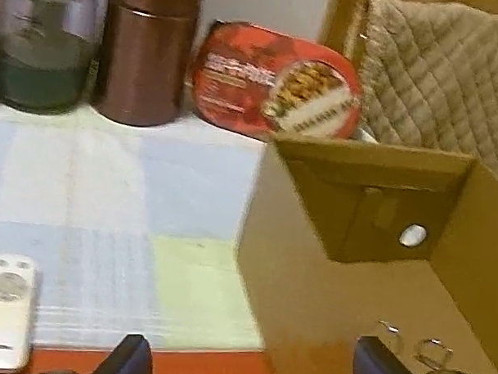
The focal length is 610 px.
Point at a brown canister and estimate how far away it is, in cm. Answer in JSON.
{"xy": [151, 35], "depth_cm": 65.6}
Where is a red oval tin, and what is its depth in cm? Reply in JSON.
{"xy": [278, 81], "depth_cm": 72.2}
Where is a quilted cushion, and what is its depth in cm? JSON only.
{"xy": [467, 72], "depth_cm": 85.5}
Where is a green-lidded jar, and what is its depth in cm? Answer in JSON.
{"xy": [46, 41], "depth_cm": 62.9}
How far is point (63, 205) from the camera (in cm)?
55.3
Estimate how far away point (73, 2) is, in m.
0.624
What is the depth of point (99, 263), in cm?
50.3
